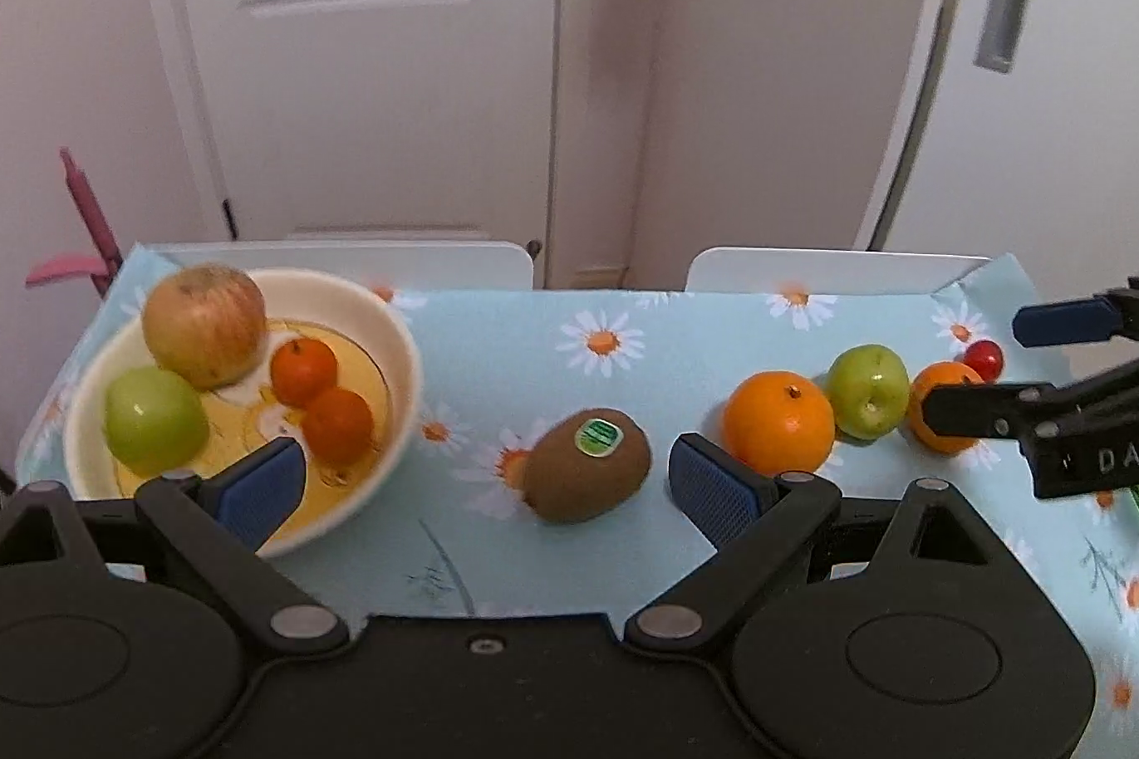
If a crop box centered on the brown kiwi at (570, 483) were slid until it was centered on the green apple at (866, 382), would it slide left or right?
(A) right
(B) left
A
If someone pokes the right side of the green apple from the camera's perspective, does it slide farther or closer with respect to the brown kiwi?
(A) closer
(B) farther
A
